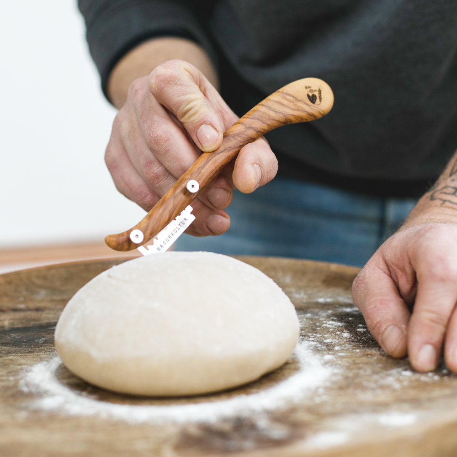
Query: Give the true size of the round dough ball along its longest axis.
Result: close to 0.150 meters
